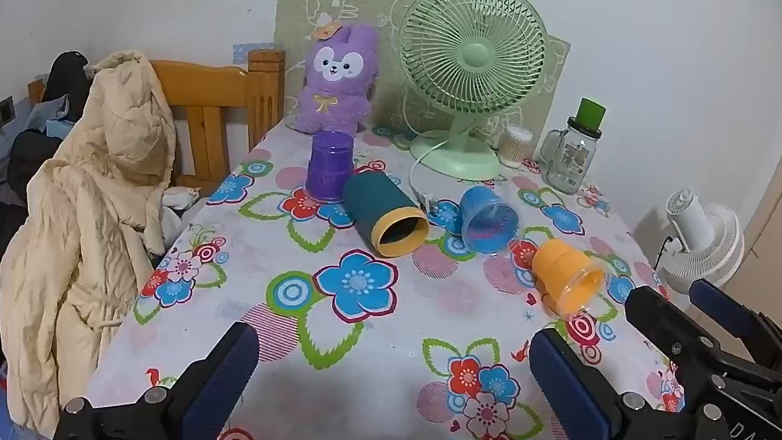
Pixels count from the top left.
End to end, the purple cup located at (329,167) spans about 0.091 m.
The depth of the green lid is 0.504 m.
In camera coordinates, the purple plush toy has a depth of 0.526 m.
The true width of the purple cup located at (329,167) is 0.057 m.
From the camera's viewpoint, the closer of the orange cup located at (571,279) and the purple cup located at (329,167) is the orange cup.
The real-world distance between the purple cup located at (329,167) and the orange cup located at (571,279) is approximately 0.308 m.
